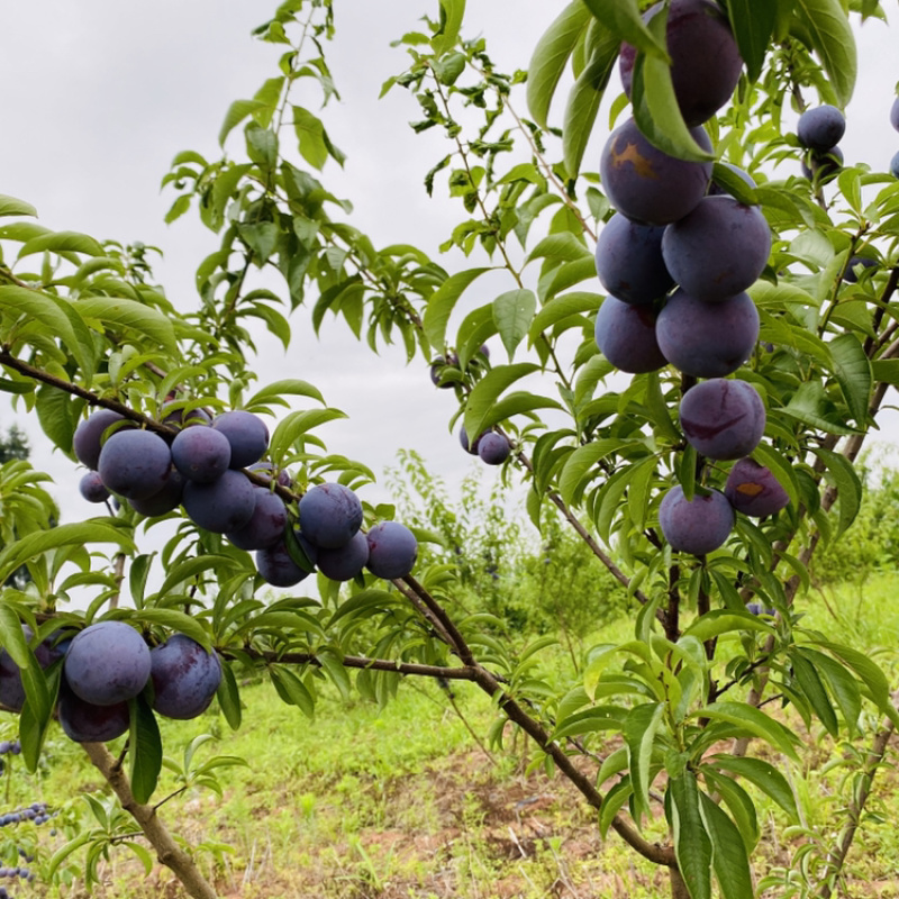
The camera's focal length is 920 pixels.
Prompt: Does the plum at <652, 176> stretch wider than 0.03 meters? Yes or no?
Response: yes

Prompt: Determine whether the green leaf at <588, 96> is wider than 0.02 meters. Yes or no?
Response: yes

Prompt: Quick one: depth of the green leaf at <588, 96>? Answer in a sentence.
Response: The green leaf at <588, 96> lies at roughly 0.422 meters from the camera.

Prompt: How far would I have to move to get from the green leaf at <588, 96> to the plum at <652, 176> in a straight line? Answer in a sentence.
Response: A string stretched from the green leaf at <588, 96> to the plum at <652, 176> would measure 0.055 meters.

